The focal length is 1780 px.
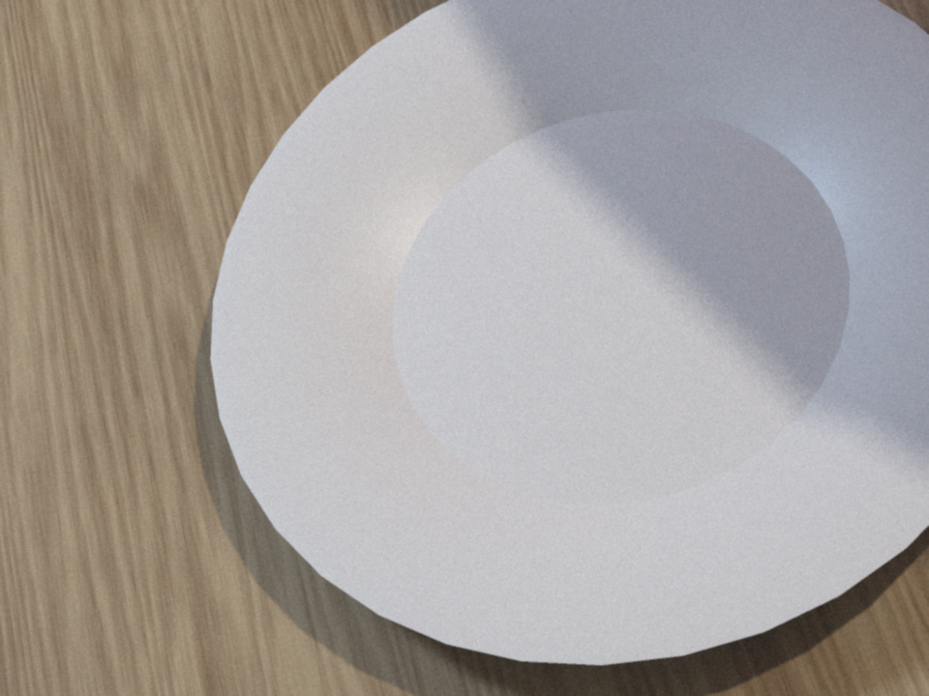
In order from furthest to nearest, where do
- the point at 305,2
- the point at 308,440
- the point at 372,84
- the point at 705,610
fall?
the point at 305,2 → the point at 372,84 → the point at 308,440 → the point at 705,610

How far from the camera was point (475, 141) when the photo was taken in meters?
0.419

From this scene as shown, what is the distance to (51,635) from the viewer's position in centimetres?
38.6

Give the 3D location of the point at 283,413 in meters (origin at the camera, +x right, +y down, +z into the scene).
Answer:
(-0.039, 0.014, 0.385)

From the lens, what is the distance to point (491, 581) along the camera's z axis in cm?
35.4

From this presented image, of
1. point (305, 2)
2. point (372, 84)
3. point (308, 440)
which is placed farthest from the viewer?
point (305, 2)

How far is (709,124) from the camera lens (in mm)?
408

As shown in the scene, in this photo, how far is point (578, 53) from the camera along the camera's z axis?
1.376ft

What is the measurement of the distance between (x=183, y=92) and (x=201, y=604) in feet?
0.468

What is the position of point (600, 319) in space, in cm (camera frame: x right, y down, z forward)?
(3.0, -0.6, 38.9)

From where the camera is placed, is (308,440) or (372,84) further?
(372,84)

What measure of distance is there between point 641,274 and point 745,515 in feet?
0.217

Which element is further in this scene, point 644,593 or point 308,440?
point 308,440

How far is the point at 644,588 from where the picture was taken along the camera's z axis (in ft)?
1.136

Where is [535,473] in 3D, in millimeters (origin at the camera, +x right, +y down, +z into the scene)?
(15, 26, 374)

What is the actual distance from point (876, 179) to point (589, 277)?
0.214ft

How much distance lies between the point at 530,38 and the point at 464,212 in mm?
46

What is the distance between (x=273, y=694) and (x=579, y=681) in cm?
6.4

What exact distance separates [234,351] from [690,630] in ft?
0.398

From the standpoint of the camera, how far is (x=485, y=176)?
0.415 metres

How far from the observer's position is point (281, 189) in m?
0.414

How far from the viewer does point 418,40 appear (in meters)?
0.427

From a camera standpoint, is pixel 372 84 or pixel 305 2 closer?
pixel 372 84
